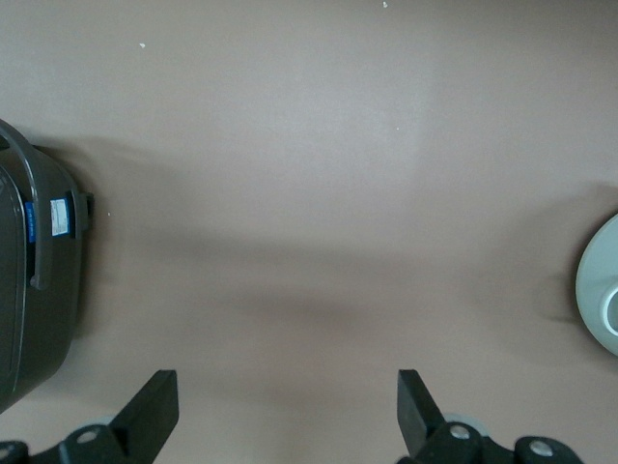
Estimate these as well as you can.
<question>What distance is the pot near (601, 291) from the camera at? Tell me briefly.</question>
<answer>The depth is 467mm.</answer>
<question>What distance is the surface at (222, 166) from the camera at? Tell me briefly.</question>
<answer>The depth is 540mm.</answer>
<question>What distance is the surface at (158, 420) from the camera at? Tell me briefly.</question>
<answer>The depth is 133mm.</answer>
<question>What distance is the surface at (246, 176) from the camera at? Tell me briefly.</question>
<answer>The depth is 541mm.</answer>
